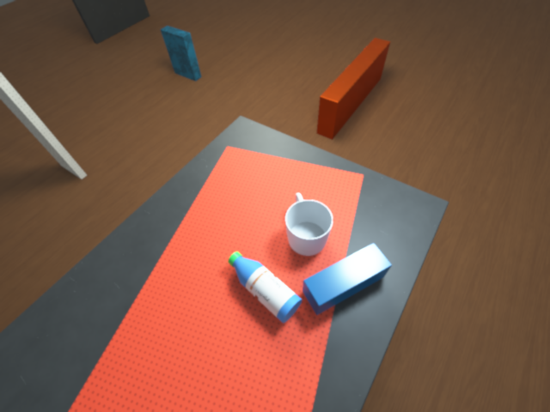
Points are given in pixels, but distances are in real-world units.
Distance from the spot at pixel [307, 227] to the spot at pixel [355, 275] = 6.8 inches
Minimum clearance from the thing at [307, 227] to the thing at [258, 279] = 3.0 inches
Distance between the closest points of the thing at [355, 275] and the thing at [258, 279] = 0.6 inches
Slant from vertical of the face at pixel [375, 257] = 90 deg
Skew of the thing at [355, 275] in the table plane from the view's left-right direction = 28 deg
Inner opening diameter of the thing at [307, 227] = 3.6 inches
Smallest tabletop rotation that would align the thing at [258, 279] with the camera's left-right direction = 43 deg
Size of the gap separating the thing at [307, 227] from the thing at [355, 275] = 2.1 inches
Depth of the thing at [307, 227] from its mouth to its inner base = 3.1 inches
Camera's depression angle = 55 deg
